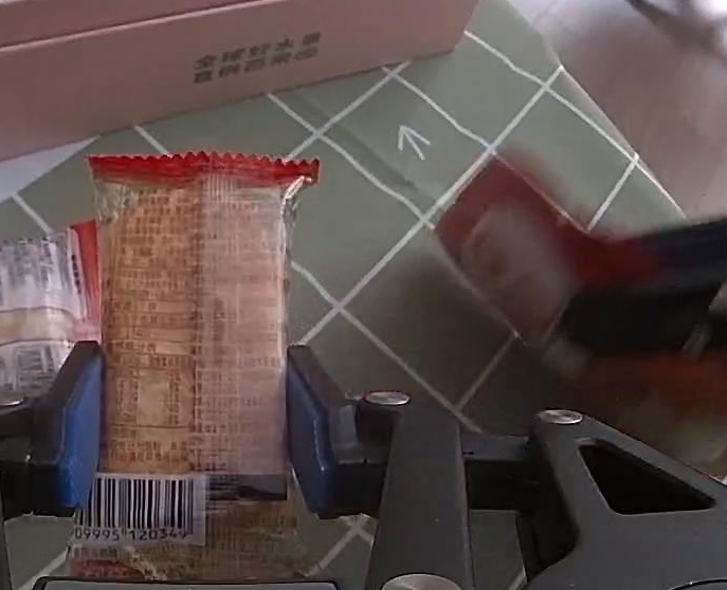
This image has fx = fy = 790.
Could you estimate how far the point at (111, 144) is from the camera? Measure in inches. Reply in plain English.
Answer:
It's 9.9 in away.
Is the separation between the point at (327, 475) and the camera under 2 in? Reply YES or NO.
Answer:
NO
what is distance of the point at (402, 467) to the camera
Measure in inches. Reply in plain English.
Answer:
Depth: 3.6 in.
How far from the camera would you say the point at (453, 346) is? Measure in inches. Reply in plain English.
Answer:
I'd say 10.1 in.
In three-dimensional space, how far apart are the point at (453, 346) and the point at (402, 467)? Measure in inches. Reply in plain English.
Answer:
I'd say 6.5 in.
